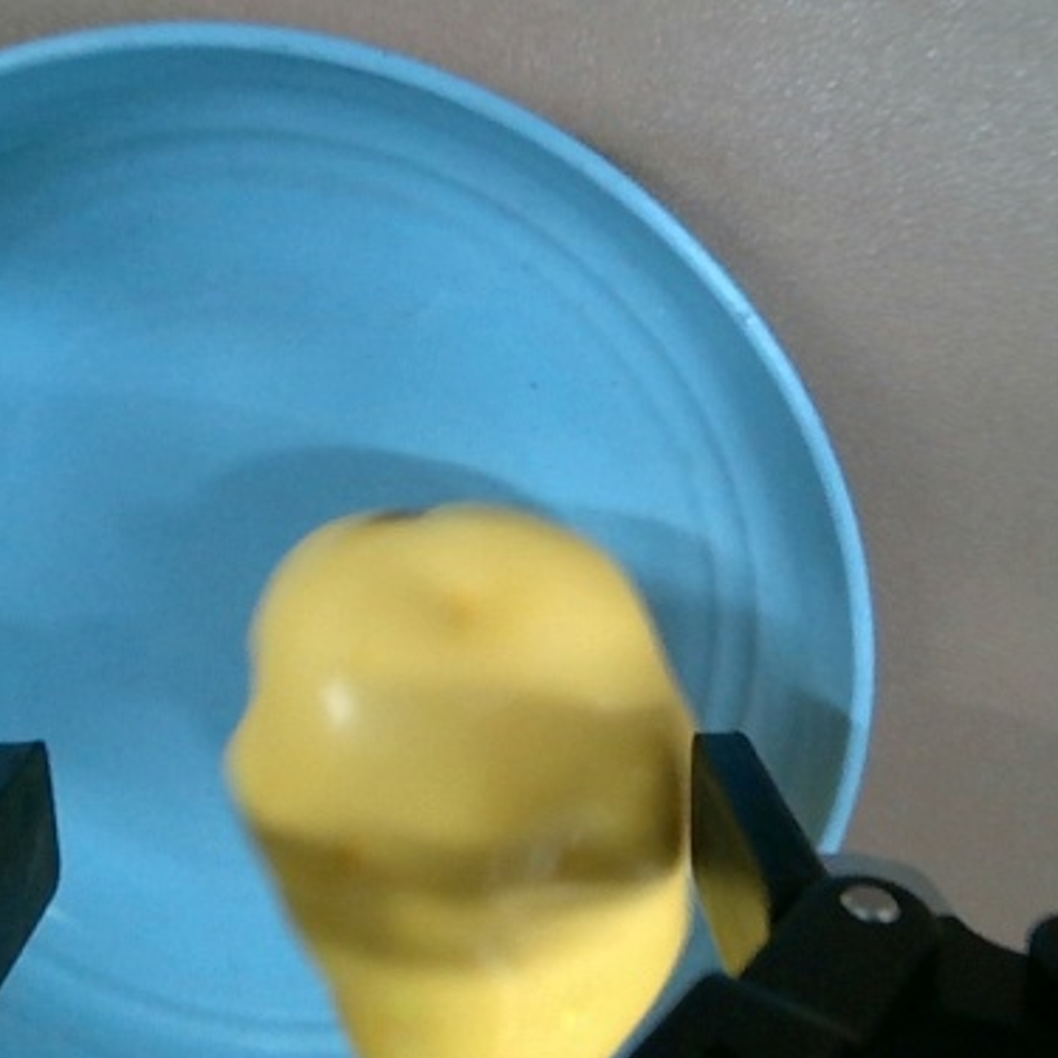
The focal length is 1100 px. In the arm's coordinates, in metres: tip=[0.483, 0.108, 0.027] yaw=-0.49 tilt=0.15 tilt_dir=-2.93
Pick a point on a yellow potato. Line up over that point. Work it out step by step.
Yellow potato: pixel (461, 749)
Spot straight below the gripper: (375, 827)
Error right in the picture ≈ 0.015 m
Error up in the picture ≈ 0.017 m
Picture right, in the arm's axes = (cos(yaw), sin(yaw)) = (cos(-0.49), sin(-0.49)) = (0.882, -0.471)
Picture up, in the arm's axes = (-sin(yaw), cos(yaw)) = (0.471, 0.882)
Move = error right × picture right + error up × picture up = 0.015 × (0.882, -0.471) + 0.017 × (0.471, 0.882) = (0.021, 0.008) m
Target = tip + move = (0.483, 0.108) + (0.021, 0.008) = (0.504, 0.116) m
Length of the move = √(0.021² + 0.008²) = 0.022 m
Already lined up (within 0.02 m)? 0.022 ≥ 0.02, so no
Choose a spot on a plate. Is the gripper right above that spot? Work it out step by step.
Plate: pixel (122, 306)
Spot straight below the gripper: (375, 827)
Error right in the picture ≈ -0.043 m
Error up in the picture ≈ 0.076 m
Picture right, in the arm's axes = (cos(yaw), sin(yaw)) = (cos(-0.49), sin(-0.49)) = (0.882, -0.471)
Picture up, in the arm's axes = (-sin(yaw), cos(yaw)) = (0.471, 0.882)
Move = error right × picture right + error up × picture up = -0.043 × (0.882, -0.471) + 0.076 × (0.471, 0.882) = (-0.002, 0.087) m
Target = tip + move = (0.483, 0.108) + (-0.002, 0.087) = (0.481, 0.195) m
Length of the move = √((-0.002)² + 0.087²) = 0.087 m
Lined up (within 0.02 m)? 0.087 ≥ 0.02, so no
